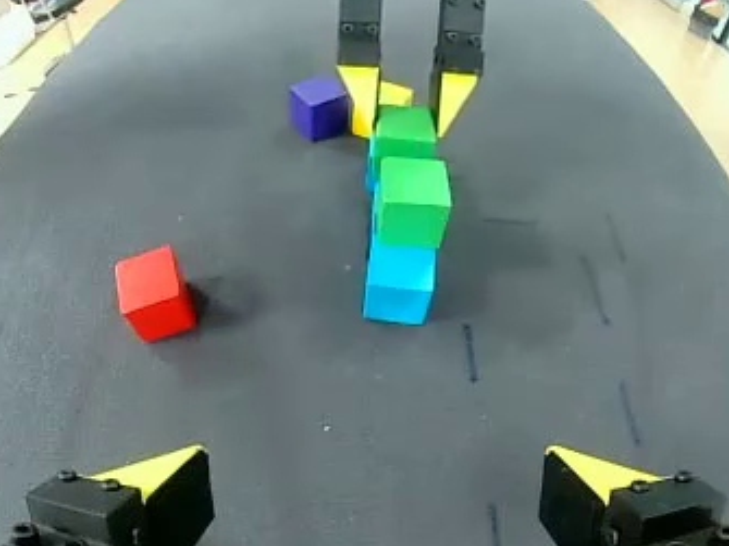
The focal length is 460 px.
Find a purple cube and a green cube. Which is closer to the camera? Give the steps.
Purple cube: pixel (318, 101), depth ~ 27.4 cm
Green cube: pixel (410, 201), depth ~ 19.0 cm
Comparison: 19.0 < 27.4
Closer to the camera: green cube
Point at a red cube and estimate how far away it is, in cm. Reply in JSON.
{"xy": [153, 296], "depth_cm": 18.5}
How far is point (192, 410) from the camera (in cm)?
18.9
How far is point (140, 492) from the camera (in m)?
0.070
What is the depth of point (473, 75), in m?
0.210
